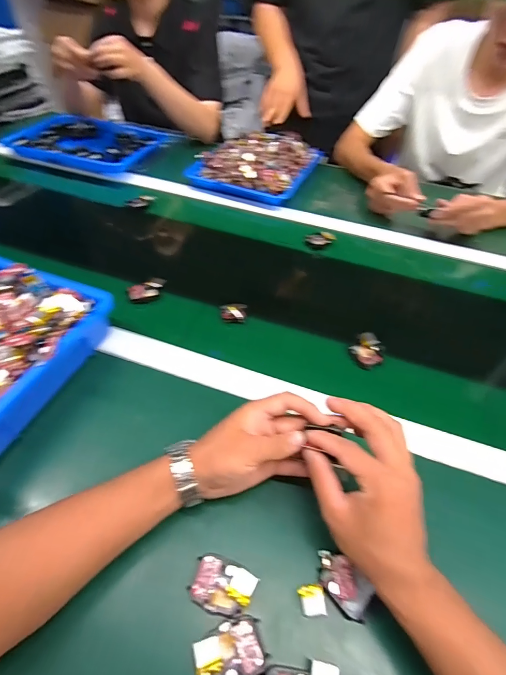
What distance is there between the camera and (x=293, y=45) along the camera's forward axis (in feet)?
2.885

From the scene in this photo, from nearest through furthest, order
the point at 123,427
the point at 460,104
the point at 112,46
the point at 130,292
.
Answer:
the point at 123,427, the point at 130,292, the point at 112,46, the point at 460,104

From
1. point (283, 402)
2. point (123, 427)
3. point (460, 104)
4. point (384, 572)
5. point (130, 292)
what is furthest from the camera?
point (460, 104)

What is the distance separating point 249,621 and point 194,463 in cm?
13.3

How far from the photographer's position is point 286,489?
350 millimetres

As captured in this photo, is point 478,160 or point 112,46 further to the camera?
point 478,160

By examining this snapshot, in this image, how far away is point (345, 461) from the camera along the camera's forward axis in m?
0.282

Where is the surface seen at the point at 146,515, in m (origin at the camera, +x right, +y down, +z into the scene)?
(-0.091, 0.153, 0.298)

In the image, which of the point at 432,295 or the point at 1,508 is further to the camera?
the point at 432,295

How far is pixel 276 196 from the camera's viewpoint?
2.389 feet

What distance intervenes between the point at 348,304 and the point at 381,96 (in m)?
0.670

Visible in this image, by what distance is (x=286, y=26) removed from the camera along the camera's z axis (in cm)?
87.2

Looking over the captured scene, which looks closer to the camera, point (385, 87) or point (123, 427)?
point (123, 427)

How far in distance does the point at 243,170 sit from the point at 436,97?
48.4 centimetres

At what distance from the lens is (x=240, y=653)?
0.268m

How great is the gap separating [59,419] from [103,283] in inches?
14.70

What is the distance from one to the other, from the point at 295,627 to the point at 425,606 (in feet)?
0.352

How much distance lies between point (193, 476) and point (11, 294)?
1.066 ft

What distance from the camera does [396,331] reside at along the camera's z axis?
1.070 metres

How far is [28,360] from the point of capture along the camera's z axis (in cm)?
36.9

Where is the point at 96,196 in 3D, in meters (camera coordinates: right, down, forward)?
(-0.418, -0.377, 0.927)

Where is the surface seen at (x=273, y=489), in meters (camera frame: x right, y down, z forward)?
(0.021, 0.153, 0.350)

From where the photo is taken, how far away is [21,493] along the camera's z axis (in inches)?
14.71
